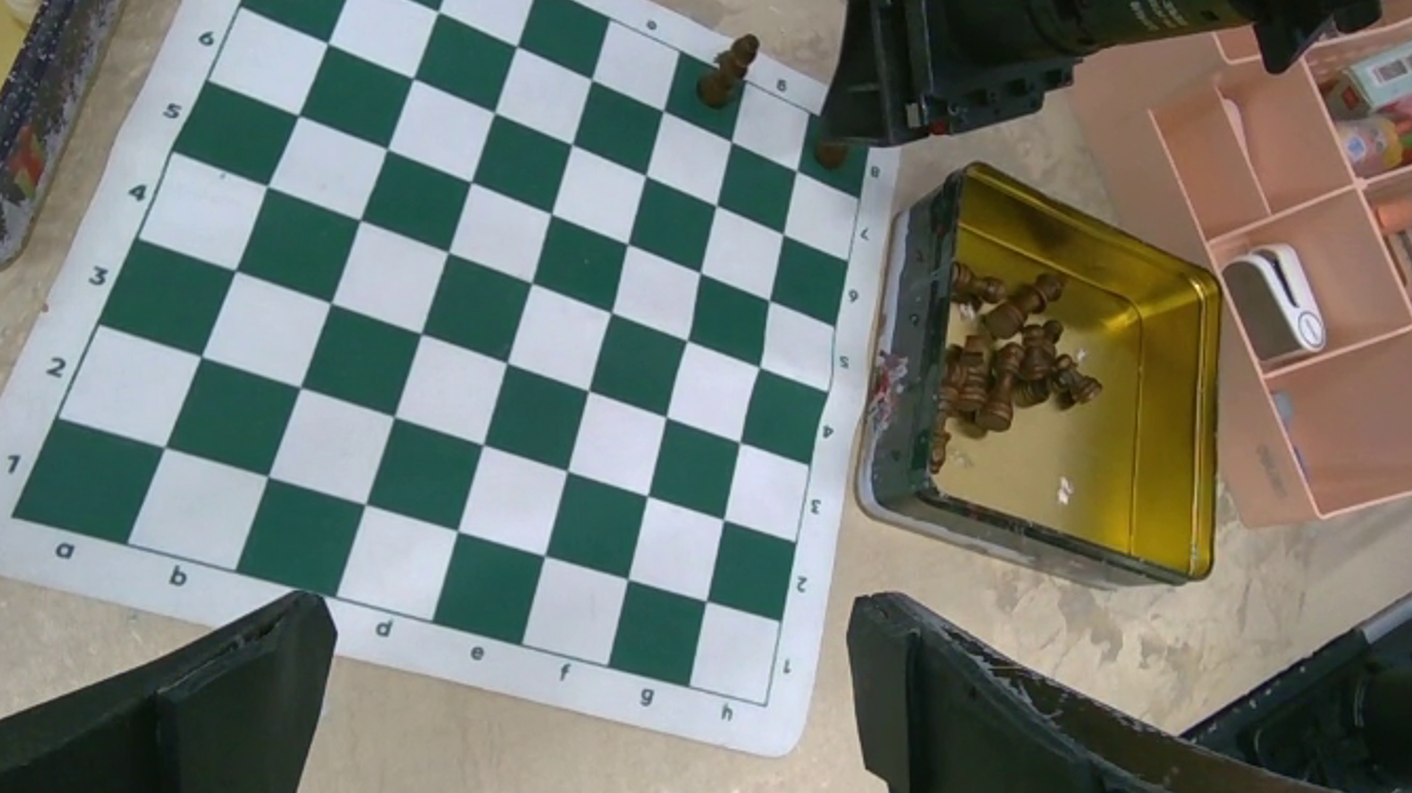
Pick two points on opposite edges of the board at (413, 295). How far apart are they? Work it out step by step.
Actual size ≈ 33.6 cm
Opposite edges: (85, 218), (861, 401)
Size in the image = √((861 - 85)² + (401 - 218)²) = 797 px
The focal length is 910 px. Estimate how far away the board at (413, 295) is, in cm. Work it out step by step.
Depth = focal length · actual size / size in the image = 910 · 33.6 / 797 = 38.4 cm
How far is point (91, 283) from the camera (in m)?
0.331
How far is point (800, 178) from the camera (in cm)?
45.5
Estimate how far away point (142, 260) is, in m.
0.338
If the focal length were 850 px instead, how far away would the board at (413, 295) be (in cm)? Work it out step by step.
Depth = focal length · actual size / size in the image = 850 · 33.6 / 797 = 35.8 cm
